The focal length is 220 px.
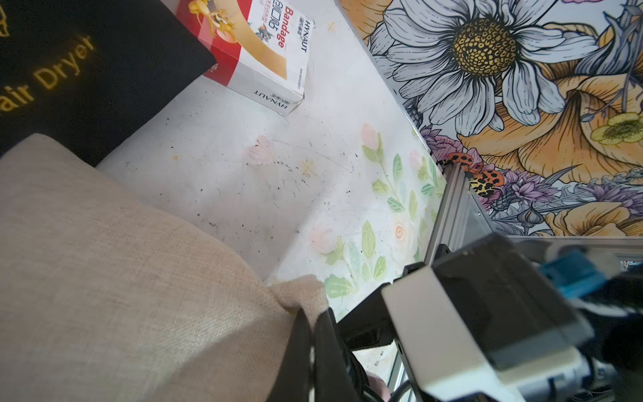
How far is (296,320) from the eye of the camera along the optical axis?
0.086 metres

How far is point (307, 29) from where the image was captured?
10.94 inches

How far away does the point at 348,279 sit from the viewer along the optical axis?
316 mm

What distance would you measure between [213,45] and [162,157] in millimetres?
109

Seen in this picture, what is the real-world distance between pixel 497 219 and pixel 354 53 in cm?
59.4

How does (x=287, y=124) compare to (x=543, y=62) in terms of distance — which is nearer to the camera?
(x=287, y=124)

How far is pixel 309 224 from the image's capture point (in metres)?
0.292

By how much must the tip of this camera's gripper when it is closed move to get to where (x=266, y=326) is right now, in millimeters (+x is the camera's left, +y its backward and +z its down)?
(21, -4, 4)

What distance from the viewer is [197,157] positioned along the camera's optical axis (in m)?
0.228

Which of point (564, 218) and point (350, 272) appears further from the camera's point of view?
point (564, 218)

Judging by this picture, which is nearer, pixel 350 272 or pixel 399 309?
pixel 399 309

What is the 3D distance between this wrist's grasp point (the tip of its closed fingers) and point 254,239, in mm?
167

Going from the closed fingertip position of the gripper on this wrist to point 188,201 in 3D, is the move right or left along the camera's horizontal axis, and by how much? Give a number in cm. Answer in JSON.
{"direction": "left", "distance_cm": 12.2}

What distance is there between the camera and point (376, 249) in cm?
35.7

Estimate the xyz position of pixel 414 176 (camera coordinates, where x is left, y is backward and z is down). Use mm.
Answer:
(-199, -448, -33)

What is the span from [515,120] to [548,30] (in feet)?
0.485

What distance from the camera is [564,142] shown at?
43.1 cm

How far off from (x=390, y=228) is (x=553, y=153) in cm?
38.2

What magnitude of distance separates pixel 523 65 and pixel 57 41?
60.0 cm

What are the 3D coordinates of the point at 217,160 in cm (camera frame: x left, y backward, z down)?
(10.3, -23.8, -3.3)

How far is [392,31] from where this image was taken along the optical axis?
0.448 meters

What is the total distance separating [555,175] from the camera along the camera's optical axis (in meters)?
0.481

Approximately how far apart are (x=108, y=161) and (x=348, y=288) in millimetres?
294

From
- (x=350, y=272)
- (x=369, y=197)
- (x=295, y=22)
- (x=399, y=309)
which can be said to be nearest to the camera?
(x=399, y=309)

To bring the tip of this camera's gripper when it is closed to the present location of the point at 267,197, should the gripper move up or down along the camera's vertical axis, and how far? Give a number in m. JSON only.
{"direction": "up", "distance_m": 0.047}

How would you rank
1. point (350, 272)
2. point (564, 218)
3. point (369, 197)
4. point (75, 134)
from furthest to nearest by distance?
point (564, 218)
point (369, 197)
point (350, 272)
point (75, 134)

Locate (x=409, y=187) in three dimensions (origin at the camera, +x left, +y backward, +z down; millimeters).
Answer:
(-181, -432, -14)
